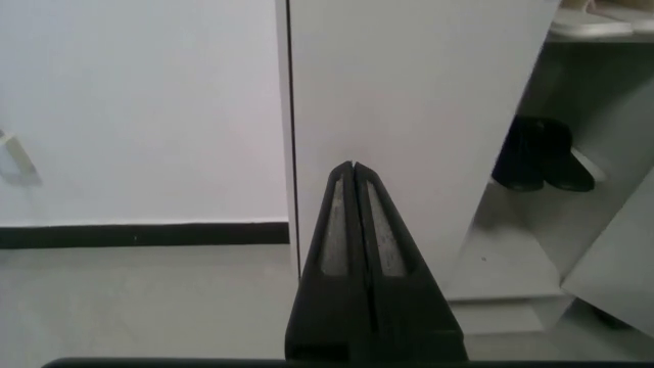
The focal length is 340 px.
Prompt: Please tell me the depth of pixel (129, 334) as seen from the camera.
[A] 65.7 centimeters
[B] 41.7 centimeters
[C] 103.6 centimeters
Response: [A] 65.7 centimeters

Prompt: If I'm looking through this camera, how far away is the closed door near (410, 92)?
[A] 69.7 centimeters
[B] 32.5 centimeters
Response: [B] 32.5 centimeters

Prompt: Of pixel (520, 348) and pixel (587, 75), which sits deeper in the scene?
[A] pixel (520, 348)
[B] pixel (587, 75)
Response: [A] pixel (520, 348)

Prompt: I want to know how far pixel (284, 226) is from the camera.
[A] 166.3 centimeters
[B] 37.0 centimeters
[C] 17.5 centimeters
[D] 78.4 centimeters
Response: [D] 78.4 centimeters

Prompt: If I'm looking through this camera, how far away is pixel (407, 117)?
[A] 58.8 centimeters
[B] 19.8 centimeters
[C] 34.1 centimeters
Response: [C] 34.1 centimeters

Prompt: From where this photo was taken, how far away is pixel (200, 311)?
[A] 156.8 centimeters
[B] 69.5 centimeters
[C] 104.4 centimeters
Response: [B] 69.5 centimeters

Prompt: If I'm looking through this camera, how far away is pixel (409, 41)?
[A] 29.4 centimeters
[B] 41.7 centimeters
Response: [A] 29.4 centimeters

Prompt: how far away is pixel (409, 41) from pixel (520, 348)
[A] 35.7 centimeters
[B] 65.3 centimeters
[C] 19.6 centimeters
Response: [B] 65.3 centimeters

